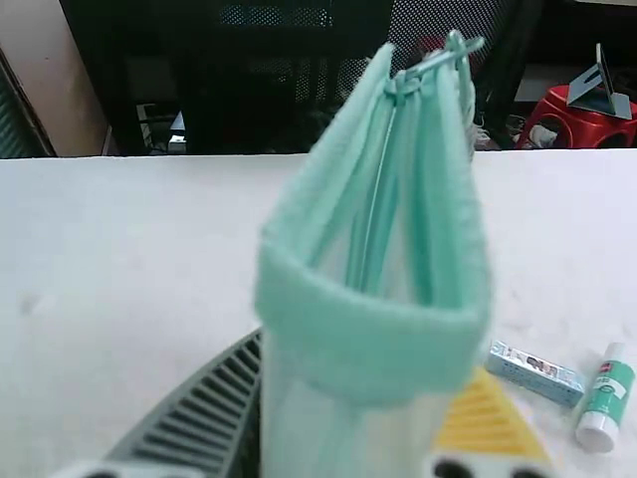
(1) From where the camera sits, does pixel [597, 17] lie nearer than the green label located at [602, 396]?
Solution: no
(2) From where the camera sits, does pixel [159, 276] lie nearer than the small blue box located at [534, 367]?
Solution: no
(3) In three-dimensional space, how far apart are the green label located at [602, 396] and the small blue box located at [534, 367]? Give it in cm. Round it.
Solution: 4 cm
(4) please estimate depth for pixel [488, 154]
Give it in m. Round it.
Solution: 0.51 m
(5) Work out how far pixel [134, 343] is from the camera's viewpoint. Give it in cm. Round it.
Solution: 29 cm
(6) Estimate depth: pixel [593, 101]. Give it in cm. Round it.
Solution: 142 cm
